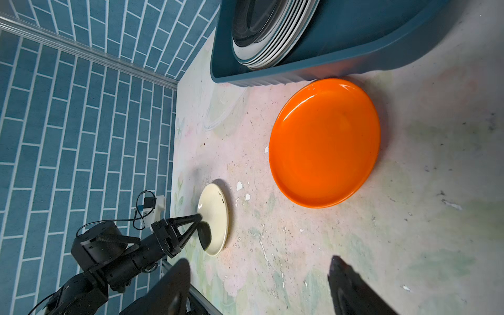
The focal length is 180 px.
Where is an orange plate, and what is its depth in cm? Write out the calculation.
Location: (324, 141)
Opposite edges: (275, 122), (374, 164)
Size in the image = √((374 − 275)² + (164 − 122)²) = 108 px
True size ≈ 14.4 cm
Distance = focal length × true size / size in the image = 180 × 14.4 / 108 = 24.0 cm
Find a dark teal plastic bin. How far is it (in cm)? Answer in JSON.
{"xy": [363, 36], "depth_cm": 20.4}
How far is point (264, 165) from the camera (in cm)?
31.7
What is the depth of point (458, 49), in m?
0.15
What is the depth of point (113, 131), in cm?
68.1
